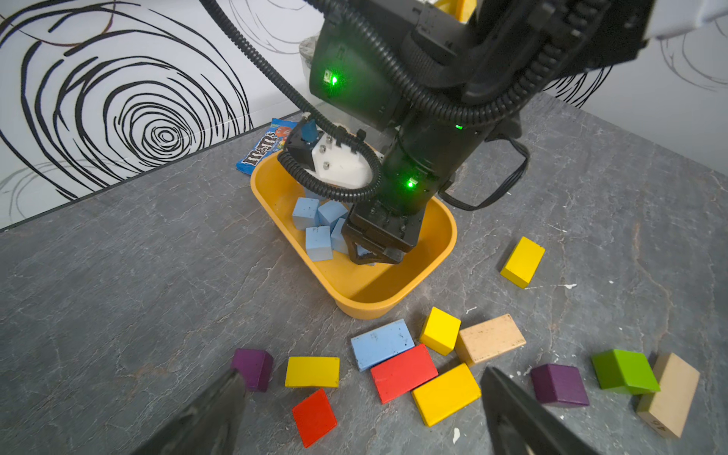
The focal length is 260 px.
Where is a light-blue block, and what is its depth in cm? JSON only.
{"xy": [388, 340], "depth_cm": 26.1}
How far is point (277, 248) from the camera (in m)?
0.336
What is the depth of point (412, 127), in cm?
18.1
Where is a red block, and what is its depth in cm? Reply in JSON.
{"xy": [408, 370], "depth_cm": 24.6}
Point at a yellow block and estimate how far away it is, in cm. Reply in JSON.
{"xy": [451, 391], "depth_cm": 23.8}
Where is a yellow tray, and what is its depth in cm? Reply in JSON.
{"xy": [367, 289], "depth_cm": 30.2}
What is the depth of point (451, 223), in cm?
27.8
